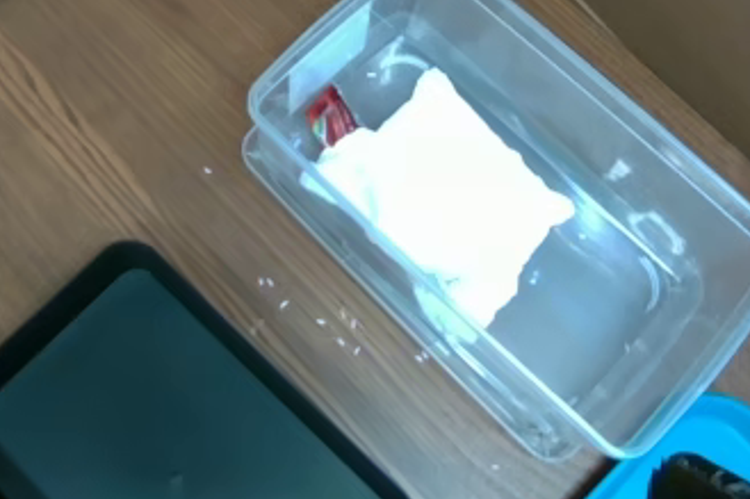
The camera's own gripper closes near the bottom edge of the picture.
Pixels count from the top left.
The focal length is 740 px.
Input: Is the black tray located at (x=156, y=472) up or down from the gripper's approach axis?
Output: Down.
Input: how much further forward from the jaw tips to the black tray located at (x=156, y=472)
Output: 291 mm.
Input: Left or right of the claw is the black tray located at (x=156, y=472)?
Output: Left.
